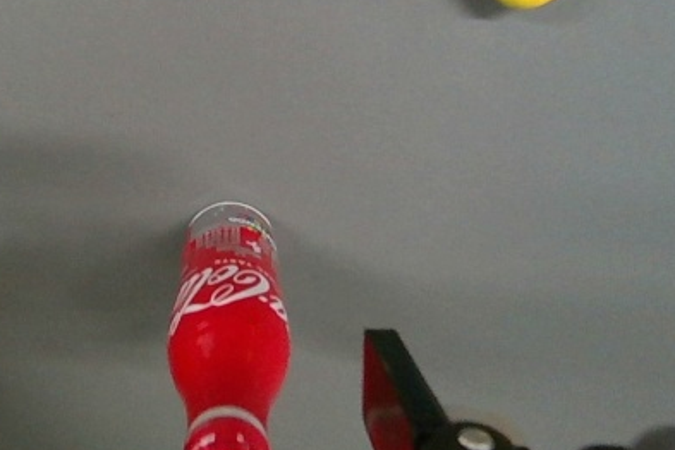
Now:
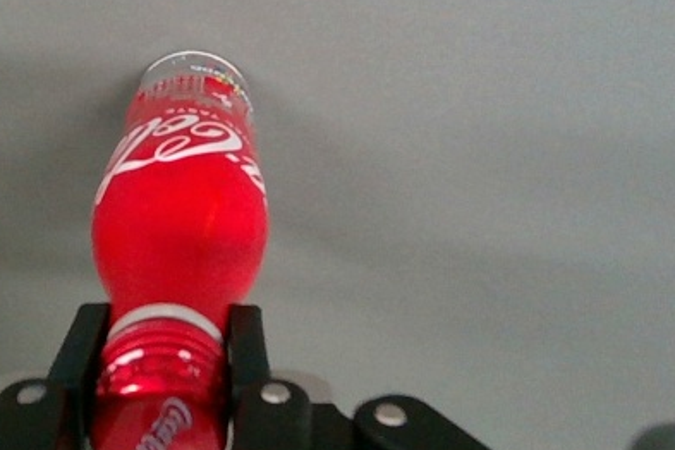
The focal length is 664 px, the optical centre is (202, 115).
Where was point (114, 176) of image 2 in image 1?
[182, 315]
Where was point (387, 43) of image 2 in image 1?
[378, 189]
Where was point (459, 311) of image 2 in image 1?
[459, 401]
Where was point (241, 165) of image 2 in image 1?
[269, 304]
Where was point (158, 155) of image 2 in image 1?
[213, 300]
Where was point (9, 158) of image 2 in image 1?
[90, 285]
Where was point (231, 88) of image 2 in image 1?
[259, 234]
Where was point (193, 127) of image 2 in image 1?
[235, 276]
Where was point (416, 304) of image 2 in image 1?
hidden
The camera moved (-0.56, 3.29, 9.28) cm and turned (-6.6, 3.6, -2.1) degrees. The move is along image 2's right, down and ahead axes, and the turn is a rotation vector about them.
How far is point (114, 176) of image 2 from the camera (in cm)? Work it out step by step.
In image 1: (182, 315)
Lens distortion: small
Without the rotation = (182, 315) rotated by (6.6, -3.6, 2.1) degrees = (135, 233)
Disparity in y = 233 − 176 = 57 px
Pixels from centre = 233 − 115 = 118 px
Depth = (focal length × move down − pixels from centre × move ahead) / disparity = (664 × 3.29 − 118 × 9.28) / 57 = (2184.56 − 1095.04) / 57 = 1089.52 / 57 = 19.1 cm
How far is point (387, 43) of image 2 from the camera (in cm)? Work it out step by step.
In image 1: (378, 189)
Lens distortion: small
Without the rotation = (378, 189) rotated by (6.6, -3.6, 2.1) degrees = (332, 117)
Disparity in y = 117 − 43 = 74 px
Pixels from centre = 117 − 115 = 2 px
Depth = (focal length × move down − pixels from centre × move ahead) / disparity = (664 × 3.29 − 2 × 9.28) / 74 = (2184.56 − 18.56) / 74 = 2166 / 74 = 29.3 cm
